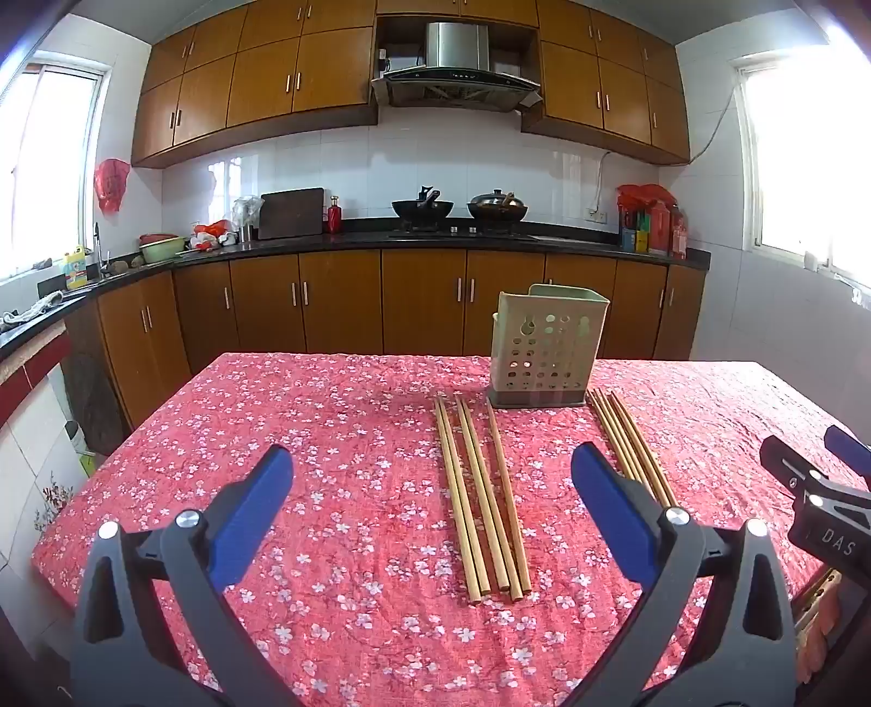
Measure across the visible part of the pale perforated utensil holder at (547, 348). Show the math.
Real span: about 15.7 cm
Edge pixels: (545, 407), (553, 284)
Span in the image = sqrt((553 - 545)^2 + (407 - 284)^2) = 123 px
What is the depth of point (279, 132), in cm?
154.0
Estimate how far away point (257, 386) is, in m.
0.43
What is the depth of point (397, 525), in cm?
23.8
